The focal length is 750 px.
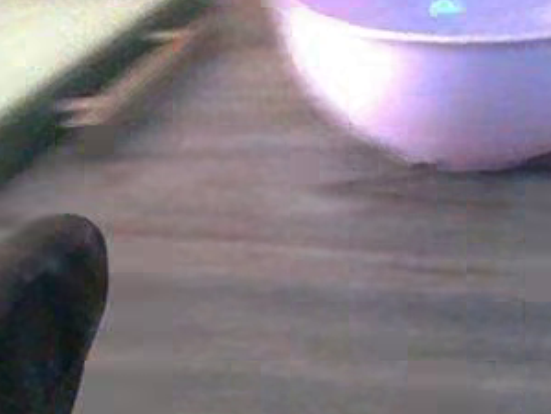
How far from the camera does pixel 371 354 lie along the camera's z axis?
0.667ft

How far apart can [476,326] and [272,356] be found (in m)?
0.06

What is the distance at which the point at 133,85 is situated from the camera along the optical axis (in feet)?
1.13

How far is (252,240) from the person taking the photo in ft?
0.84

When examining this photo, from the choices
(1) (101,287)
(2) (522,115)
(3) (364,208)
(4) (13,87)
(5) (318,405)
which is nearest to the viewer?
(1) (101,287)

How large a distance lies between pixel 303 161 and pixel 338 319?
0.312 feet

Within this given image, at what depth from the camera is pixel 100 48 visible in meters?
0.37

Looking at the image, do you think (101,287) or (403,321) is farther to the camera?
(403,321)

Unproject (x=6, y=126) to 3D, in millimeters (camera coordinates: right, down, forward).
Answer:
(-108, -33, 303)

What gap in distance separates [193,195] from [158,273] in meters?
0.05

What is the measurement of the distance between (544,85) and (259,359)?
115 millimetres

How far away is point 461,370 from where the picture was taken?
19.5cm

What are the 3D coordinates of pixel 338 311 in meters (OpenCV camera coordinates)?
(0.019, 0.031, 0.219)

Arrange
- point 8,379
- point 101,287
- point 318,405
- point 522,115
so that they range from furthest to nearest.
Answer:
point 522,115
point 318,405
point 101,287
point 8,379

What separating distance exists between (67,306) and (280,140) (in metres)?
0.23

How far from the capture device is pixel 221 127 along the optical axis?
32.6 cm

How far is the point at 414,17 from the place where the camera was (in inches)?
12.49

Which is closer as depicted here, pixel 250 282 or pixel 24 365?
pixel 24 365

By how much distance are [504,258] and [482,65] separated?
0.06 m

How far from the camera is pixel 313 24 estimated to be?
240 mm

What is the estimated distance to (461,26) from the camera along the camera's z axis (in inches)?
12.54

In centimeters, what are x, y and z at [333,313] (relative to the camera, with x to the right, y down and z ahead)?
(1.7, 3.1, 21.9)
